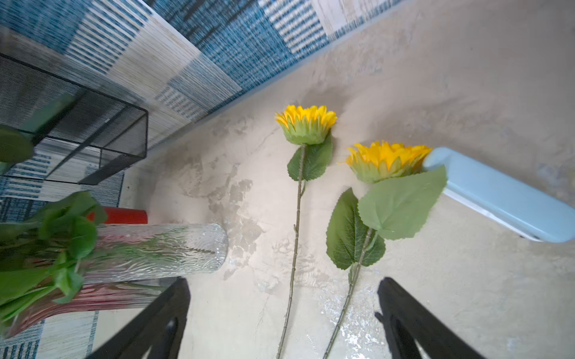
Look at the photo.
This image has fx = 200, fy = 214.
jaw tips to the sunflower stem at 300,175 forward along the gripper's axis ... 20.5 centimetres
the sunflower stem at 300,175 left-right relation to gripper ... Right
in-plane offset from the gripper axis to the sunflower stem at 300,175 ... 2.1 centimetres to the right, then 4.2 centimetres down
